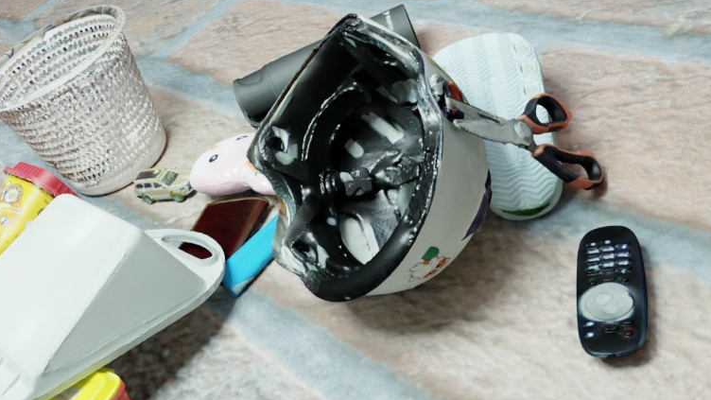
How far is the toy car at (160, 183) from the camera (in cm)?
110.3
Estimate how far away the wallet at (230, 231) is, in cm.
97.5
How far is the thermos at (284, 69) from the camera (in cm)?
112.2
